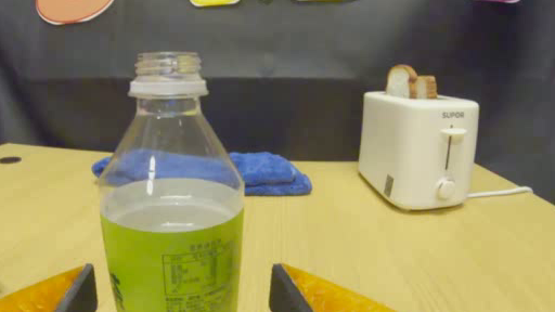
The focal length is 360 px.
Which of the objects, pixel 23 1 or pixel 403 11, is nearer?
pixel 403 11

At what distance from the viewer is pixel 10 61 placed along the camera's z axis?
2.351 feet

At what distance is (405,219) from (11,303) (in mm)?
461

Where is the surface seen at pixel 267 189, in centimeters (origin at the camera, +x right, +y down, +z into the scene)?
(-1.5, 5.9, 54.9)

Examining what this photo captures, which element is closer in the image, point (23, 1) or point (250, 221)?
point (250, 221)

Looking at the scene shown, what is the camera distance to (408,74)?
513mm

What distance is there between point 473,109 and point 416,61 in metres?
0.249

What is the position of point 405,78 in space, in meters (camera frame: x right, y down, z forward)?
(0.211, -0.131, 0.518)

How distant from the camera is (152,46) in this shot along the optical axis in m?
0.675

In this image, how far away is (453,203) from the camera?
0.469m

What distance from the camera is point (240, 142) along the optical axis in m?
0.719

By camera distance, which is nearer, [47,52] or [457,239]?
[457,239]

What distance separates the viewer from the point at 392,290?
0.295 meters

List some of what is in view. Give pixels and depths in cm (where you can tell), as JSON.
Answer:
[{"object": "capless water bottle", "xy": [171, 230]}, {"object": "toaster", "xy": [417, 150], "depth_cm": 44.5}, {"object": "table", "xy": [501, 273]}]

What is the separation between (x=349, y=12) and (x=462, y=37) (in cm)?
24.4

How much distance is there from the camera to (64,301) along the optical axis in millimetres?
99

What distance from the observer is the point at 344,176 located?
65.4 centimetres

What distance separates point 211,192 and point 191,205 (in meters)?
0.010
